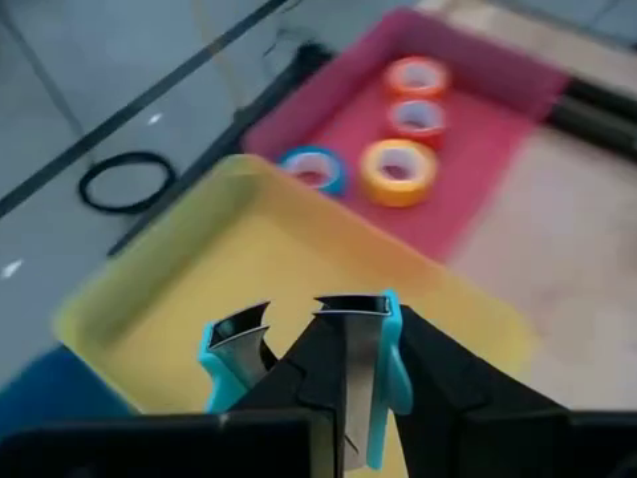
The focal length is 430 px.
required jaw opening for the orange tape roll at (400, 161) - 3 inches
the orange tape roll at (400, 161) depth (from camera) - 16 inches
